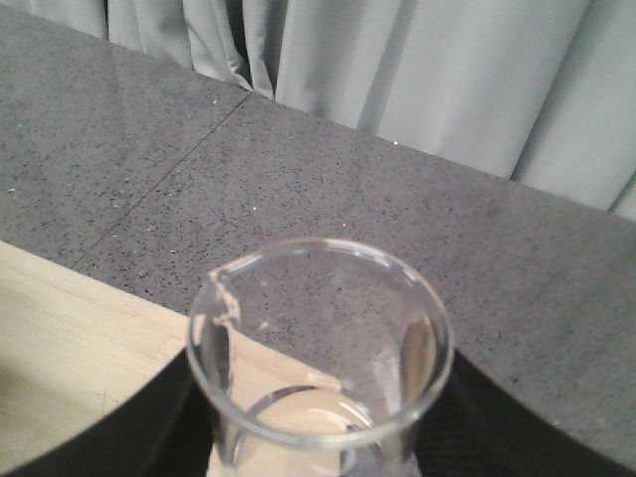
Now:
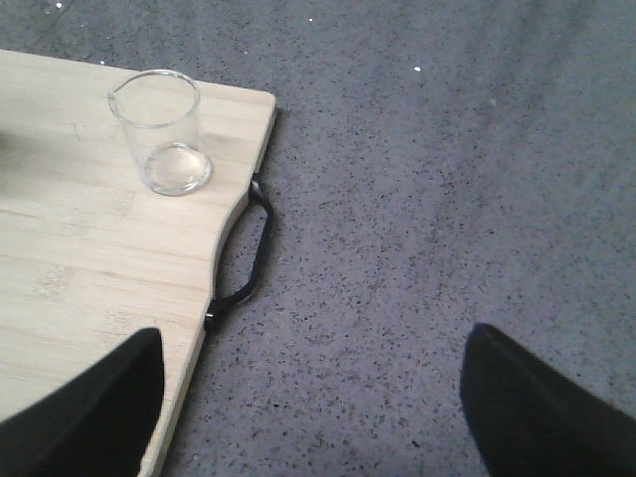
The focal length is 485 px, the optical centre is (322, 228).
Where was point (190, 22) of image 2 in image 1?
[262, 242]
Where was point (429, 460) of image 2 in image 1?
out of view
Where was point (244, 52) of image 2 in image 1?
[315, 294]
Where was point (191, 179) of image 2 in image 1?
out of view
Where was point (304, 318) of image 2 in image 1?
out of view
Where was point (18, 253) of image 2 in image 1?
out of view
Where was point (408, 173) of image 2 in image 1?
out of view
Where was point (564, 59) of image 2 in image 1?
out of view
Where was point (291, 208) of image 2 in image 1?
out of view
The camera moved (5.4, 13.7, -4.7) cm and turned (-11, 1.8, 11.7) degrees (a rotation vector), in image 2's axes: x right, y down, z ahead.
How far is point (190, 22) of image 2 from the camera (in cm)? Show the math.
Match in image 1: (262, 242)
Lens distortion: small
With the camera's turn undone = (262, 242) rotated by (11, -1.8, -11.7) degrees = (240, 162)
Shift in y = 162 - 22 = 140 px
Pixels from centre = 162 - 228 = -66 px
Depth = (focal length · move down - pixels from centre · move ahead) / shift = (485 · 13.7 - (-66) · (-4.7)) / 140 = (6644.5 - 310.2) / 140 = 6334.3 / 140 = 45.2 cm
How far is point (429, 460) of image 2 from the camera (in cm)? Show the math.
Match in image 1: out of view, so can't triangulate
Depth ≈ 24.0 cm
